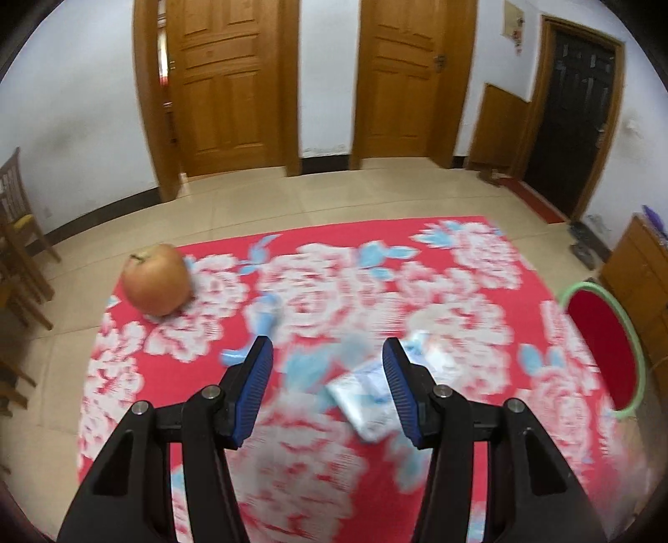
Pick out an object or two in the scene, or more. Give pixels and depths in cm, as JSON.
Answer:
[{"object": "apple", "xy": [156, 284], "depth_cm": 18.4}, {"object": "red flowered tablecloth", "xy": [334, 301], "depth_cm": 23.9}]

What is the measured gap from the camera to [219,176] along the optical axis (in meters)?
1.672

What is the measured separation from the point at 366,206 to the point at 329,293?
4.090 ft

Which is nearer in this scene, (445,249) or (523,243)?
(445,249)

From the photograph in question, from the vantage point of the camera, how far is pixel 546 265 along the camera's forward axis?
113.8 cm

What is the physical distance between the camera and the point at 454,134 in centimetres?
172.5

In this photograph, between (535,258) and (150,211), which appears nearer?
(535,258)

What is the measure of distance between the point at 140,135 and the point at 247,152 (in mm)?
808

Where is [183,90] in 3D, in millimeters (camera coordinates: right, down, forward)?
(-1013, -1280, 1194)

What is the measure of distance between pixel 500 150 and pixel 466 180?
71.1 centimetres

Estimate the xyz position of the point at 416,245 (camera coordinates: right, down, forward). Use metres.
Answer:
(0.106, -0.039, 0.303)

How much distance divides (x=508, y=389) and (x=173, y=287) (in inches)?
12.31

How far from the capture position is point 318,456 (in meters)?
0.144

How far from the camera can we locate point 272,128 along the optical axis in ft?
5.048

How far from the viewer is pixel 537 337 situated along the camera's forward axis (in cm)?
20.7

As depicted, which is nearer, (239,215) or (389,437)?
(389,437)

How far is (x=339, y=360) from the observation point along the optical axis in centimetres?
19.7

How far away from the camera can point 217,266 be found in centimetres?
26.8
